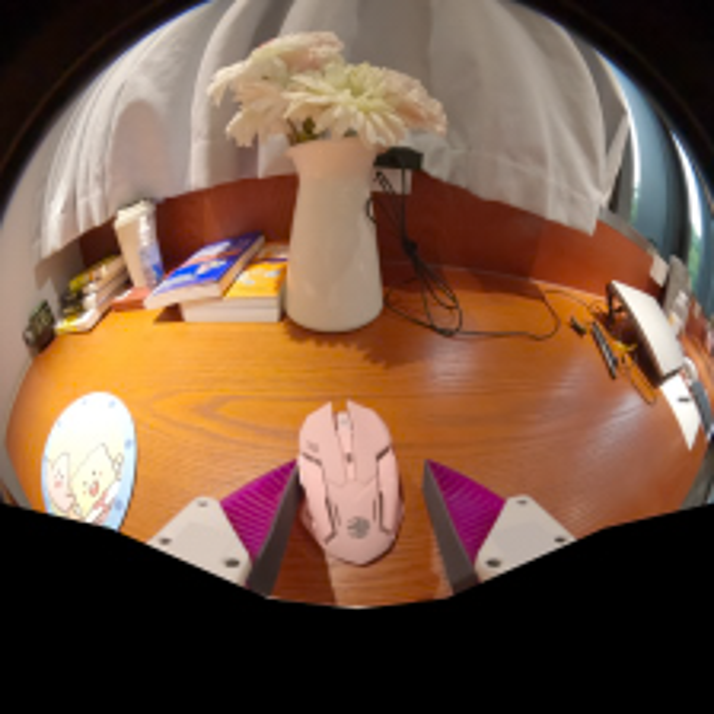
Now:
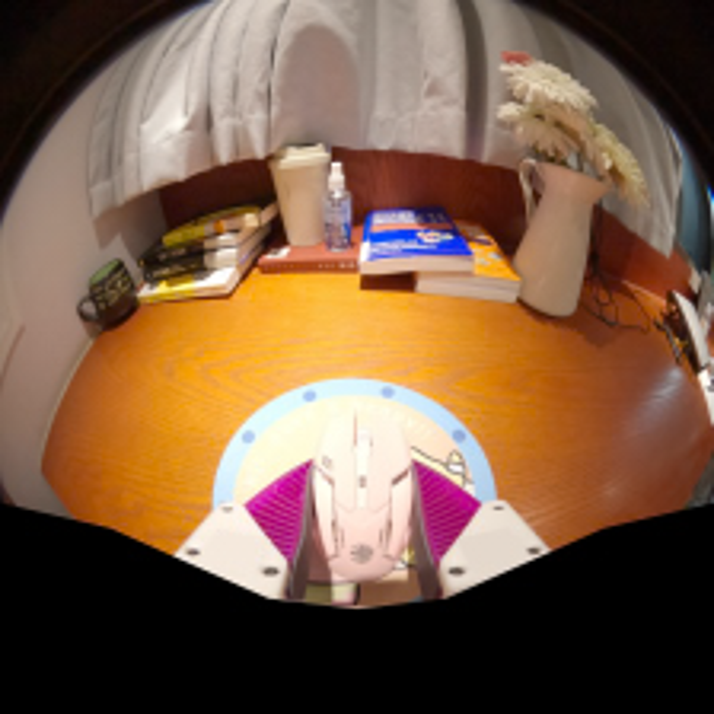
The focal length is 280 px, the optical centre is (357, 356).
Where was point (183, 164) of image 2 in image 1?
[60, 238]
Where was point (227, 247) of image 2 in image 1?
[93, 292]
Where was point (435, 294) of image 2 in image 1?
[198, 322]
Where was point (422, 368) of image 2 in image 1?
[143, 387]
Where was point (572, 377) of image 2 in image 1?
[291, 404]
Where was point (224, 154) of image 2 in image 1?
[81, 226]
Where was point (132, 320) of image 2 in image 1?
[51, 346]
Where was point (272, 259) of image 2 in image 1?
[117, 300]
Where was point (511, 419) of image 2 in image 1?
[177, 439]
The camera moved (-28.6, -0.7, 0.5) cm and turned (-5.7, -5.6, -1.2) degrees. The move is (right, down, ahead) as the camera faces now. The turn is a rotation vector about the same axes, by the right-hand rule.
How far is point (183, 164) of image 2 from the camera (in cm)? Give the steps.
Match in image 1: (60, 238)
Lens distortion: too large to triangulate
Depth by eye: about 21.8 cm
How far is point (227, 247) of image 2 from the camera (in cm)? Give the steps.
Match in image 1: (93, 292)
Lens distortion: too large to triangulate
Depth by eye: about 36.0 cm
